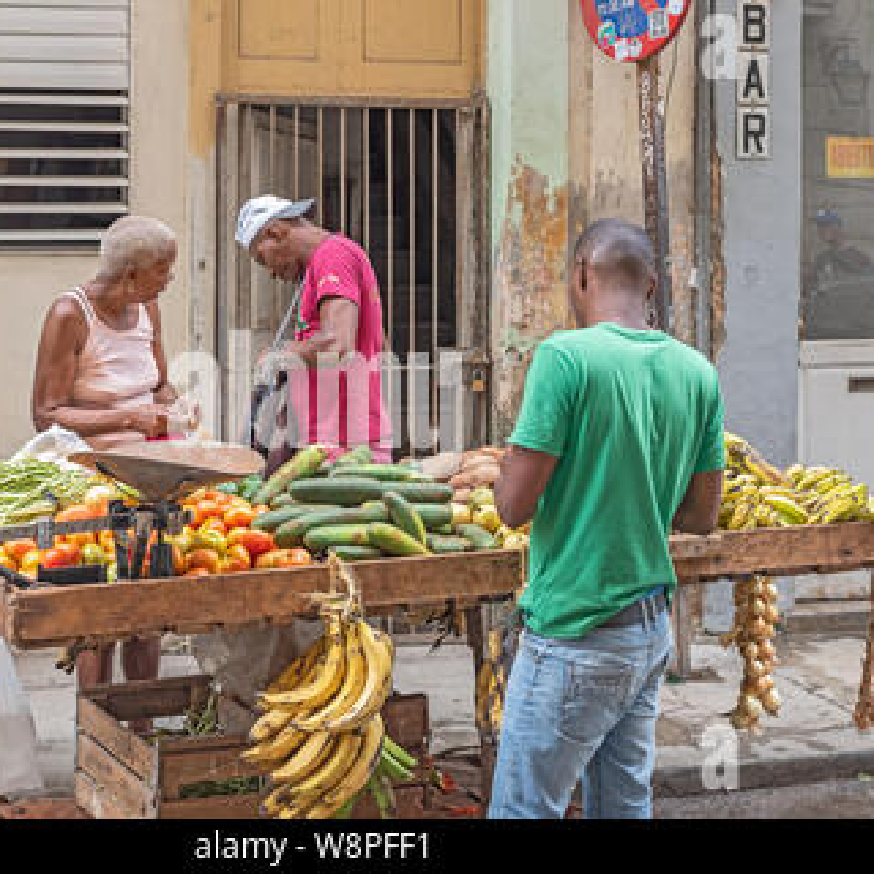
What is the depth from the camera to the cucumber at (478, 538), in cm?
487.1
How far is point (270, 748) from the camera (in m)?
4.477
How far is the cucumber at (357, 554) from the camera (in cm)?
460.2
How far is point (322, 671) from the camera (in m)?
4.508
